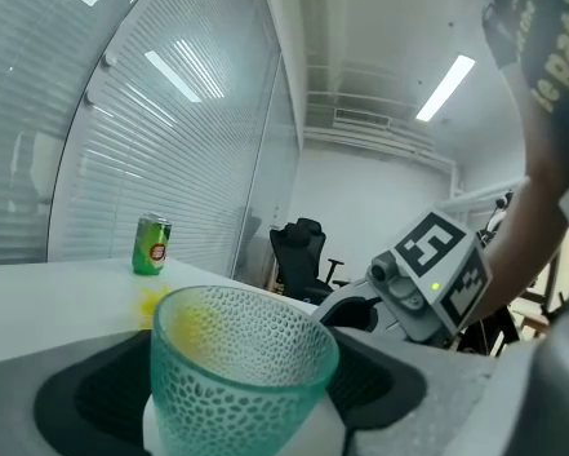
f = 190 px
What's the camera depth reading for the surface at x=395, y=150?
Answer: around 3.18 m
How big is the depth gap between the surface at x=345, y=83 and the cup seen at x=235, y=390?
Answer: around 2.65 m
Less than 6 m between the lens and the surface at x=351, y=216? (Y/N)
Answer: Y
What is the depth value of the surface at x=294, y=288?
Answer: around 1.37 m
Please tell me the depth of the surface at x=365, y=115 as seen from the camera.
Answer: around 3.03 m
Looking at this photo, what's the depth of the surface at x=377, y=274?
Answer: around 0.19 m
